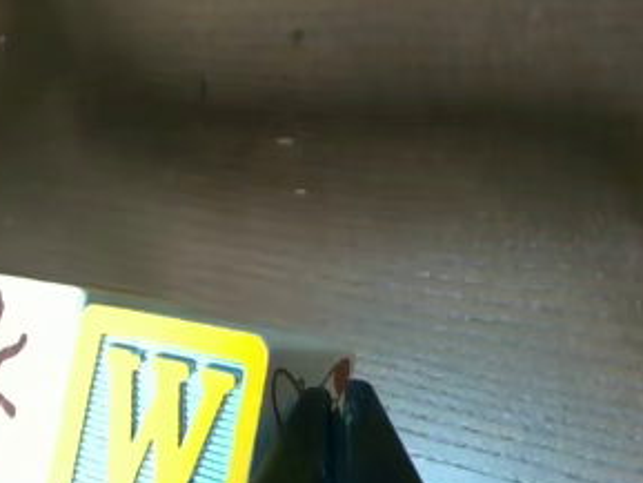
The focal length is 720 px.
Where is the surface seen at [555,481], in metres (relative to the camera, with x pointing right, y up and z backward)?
(0.061, -0.062, -0.194)

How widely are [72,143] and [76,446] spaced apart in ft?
0.620

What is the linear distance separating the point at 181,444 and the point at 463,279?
128 millimetres

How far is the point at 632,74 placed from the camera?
19.3cm

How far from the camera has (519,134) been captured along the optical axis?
204 millimetres

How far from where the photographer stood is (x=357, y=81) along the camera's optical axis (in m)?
0.224

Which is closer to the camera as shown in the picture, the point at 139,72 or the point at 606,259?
the point at 606,259

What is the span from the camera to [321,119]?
227 millimetres

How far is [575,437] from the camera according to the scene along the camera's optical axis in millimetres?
193

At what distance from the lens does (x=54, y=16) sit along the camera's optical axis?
0.275m

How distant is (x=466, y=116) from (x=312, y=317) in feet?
0.249

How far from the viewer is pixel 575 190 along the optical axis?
0.197 meters

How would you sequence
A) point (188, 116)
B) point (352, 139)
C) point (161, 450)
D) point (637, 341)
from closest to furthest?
point (161, 450)
point (637, 341)
point (352, 139)
point (188, 116)

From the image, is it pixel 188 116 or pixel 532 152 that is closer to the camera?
pixel 532 152

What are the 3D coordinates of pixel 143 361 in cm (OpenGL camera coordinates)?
(-2.4, -1.6, -9.8)

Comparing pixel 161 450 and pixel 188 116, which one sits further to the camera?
pixel 188 116

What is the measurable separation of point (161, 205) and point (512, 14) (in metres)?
0.130

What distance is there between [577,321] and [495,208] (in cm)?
3.7

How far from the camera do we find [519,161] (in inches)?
8.00

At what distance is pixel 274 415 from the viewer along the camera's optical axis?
0.093 m

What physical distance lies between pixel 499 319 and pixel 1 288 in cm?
13.5

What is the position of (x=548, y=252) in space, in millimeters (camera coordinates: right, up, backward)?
(62, -3, -198)

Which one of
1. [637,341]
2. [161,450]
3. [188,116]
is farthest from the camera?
[188,116]
